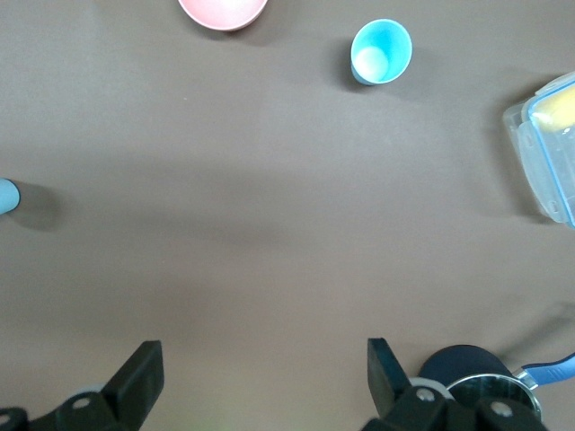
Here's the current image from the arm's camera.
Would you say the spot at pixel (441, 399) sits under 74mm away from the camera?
nope

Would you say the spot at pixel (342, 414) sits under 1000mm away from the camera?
yep

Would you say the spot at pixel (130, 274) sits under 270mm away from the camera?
nope

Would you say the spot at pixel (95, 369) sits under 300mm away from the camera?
nope

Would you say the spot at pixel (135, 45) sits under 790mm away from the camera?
yep

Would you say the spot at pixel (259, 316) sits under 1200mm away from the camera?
yep

